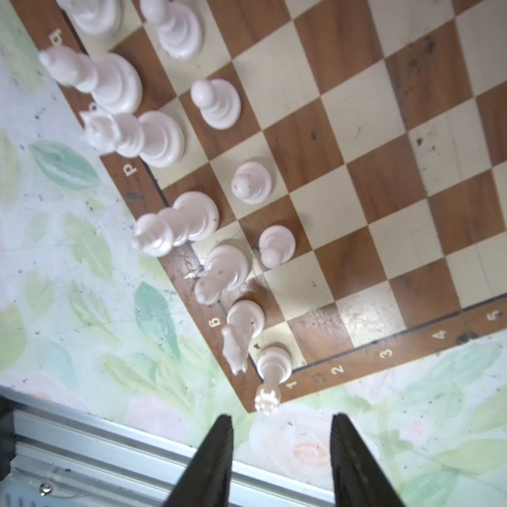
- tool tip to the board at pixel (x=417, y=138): 112 millimeters
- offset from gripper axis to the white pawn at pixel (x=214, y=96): left 20 millimeters and up 93 millimeters
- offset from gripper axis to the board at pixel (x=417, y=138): right 54 millimeters and up 80 millimeters
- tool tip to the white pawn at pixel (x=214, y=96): 105 millimeters
